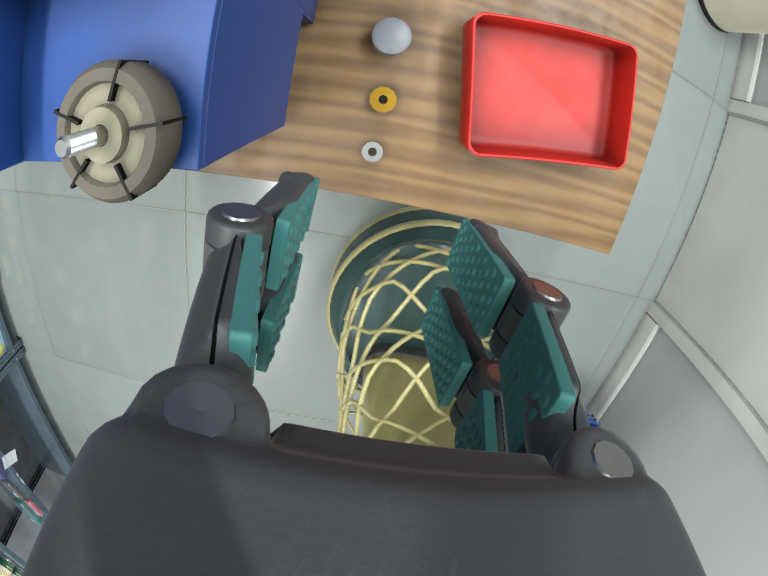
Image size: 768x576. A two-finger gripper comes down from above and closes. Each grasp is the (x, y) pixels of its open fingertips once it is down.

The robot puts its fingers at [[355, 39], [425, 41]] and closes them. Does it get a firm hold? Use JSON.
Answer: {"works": true}

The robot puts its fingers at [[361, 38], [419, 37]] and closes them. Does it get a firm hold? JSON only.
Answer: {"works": true}

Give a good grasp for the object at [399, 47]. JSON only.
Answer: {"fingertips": [[361, 29], [419, 48]]}

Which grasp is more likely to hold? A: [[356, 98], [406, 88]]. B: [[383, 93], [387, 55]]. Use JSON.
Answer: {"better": "A", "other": "finger_hits_object"}

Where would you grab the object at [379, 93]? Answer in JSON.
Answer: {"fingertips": [[359, 100], [405, 100]]}

